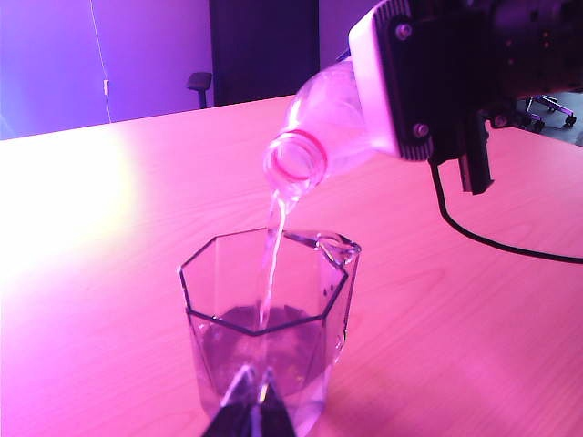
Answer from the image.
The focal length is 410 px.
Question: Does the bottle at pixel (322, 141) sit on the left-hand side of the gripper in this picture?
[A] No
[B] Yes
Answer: A

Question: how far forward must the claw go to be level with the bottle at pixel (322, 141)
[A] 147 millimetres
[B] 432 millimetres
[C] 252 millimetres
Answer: A

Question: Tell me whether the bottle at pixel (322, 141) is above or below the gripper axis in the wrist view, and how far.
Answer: Up: 9 millimetres.

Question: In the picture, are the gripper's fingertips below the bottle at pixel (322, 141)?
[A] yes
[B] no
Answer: A

